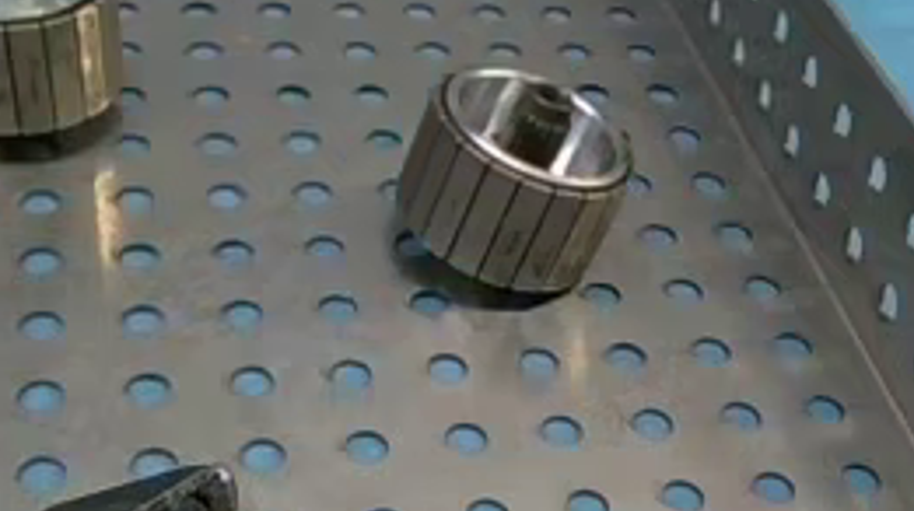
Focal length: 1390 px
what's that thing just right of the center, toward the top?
it's a short, hollow metal cylinder with dark lines down its side, tilted over.

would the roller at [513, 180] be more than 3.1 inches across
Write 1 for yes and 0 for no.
0

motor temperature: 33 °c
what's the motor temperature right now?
the motor temperature is 33 °c.

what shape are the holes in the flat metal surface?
they're round.

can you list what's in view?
there are two grooved metal cylinders, a perforated metal tray, and part of a dark object at the bottom edge.

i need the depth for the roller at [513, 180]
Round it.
Relative to the camera, the roller at [513, 180] sits at a depth of 8 inches.

